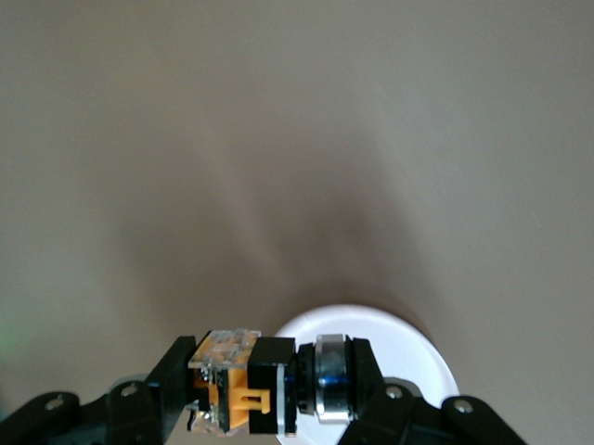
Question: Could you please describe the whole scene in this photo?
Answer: A black gripper with orange and clear plastic parts and a shiny metal cylinder reaches in from the bottom of the view. Behind it is a round white object on a plain, greyish-beige surface. Soft, blurry shadows fall across the surface.

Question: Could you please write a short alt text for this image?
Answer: A black and orange robotic gripper in front of a round white object on a plain greyish-beige surface.

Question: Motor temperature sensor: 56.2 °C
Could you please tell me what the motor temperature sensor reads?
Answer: 56.2 °C

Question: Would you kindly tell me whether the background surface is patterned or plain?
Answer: It looks plain, with only soft shadows and faint streaks of light.

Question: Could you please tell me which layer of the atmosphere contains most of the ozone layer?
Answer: The stratosphere

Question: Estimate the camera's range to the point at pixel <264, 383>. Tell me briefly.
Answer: Looks like 127 mm.

